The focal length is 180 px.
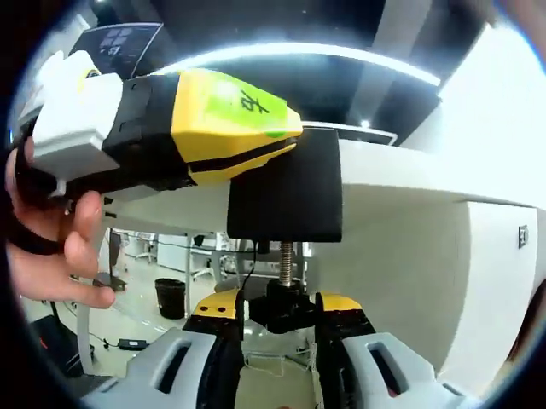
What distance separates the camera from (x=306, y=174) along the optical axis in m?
0.075

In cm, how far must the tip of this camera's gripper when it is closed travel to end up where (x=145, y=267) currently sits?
292.1

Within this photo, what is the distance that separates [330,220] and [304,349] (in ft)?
3.645

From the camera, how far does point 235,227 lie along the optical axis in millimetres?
74

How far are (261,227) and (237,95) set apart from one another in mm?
51

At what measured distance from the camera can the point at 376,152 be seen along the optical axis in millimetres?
82

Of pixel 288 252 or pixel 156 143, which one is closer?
pixel 156 143

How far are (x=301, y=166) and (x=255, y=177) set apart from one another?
0.020 m

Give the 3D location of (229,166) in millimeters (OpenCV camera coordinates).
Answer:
(-20, -14, 64)

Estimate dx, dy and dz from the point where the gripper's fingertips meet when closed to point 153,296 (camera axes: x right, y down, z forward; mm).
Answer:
(-1258, 837, 1123)

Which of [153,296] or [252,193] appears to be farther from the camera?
[153,296]

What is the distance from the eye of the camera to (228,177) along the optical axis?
0.251ft

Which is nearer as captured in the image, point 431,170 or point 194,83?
point 194,83

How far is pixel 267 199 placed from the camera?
0.244 ft

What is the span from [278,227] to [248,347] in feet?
3.609

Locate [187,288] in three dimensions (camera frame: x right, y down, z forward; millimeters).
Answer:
(-677, 593, 1058)

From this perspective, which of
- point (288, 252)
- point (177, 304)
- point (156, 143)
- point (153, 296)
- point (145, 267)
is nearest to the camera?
point (156, 143)

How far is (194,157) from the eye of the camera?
0.050 metres

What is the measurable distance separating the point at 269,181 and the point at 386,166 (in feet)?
0.200

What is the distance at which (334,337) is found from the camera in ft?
0.186

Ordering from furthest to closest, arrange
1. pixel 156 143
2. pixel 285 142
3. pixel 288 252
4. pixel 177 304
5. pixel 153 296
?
pixel 153 296, pixel 177 304, pixel 288 252, pixel 285 142, pixel 156 143

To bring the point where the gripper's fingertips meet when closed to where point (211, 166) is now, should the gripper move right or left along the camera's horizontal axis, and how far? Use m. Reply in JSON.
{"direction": "left", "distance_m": 0.037}

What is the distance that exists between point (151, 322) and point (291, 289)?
1434mm

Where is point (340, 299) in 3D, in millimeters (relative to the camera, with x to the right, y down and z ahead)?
(32, 51, 84)

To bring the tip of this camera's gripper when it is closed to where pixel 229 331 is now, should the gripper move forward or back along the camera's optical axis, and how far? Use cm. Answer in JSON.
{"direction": "back", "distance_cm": 6.6}

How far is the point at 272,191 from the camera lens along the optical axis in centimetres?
7.5

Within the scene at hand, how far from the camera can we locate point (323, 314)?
7.3cm
